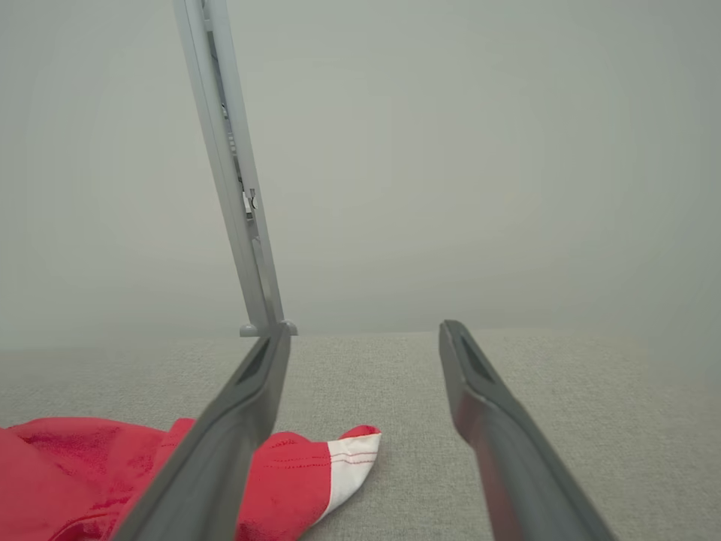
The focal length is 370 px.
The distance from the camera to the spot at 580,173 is 0.594 m.
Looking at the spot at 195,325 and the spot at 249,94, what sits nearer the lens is the spot at 249,94.
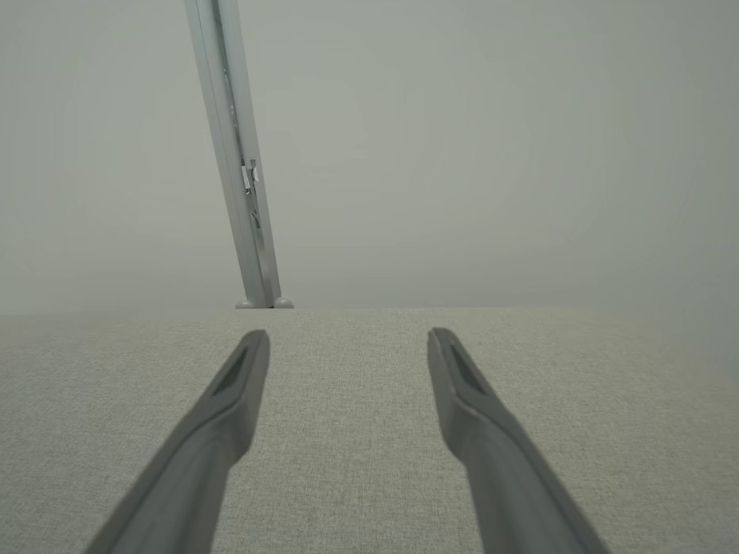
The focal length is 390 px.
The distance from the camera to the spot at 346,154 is 0.660 m.
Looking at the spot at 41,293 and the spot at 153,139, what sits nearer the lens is the spot at 153,139.
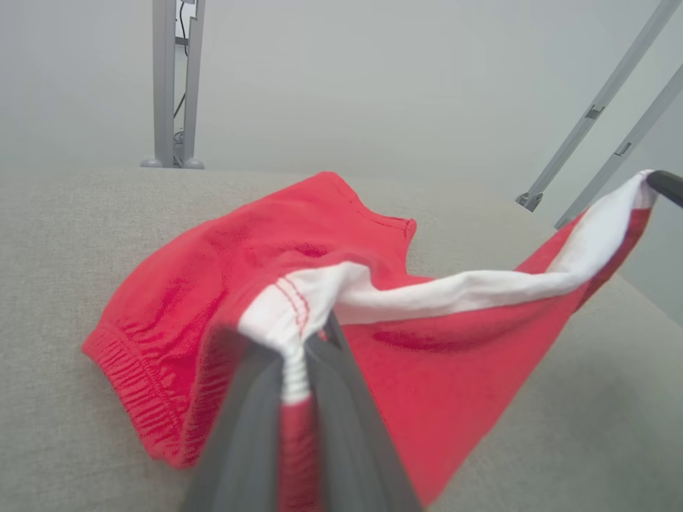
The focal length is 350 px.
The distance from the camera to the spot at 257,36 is 0.569 m.
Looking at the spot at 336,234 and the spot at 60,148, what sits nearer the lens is the spot at 336,234.
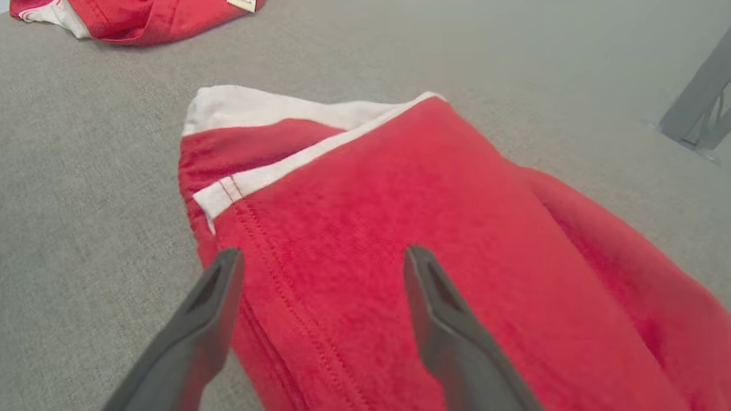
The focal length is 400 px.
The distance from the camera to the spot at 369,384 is 0.126 m.
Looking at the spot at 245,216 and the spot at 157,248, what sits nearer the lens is the spot at 245,216.
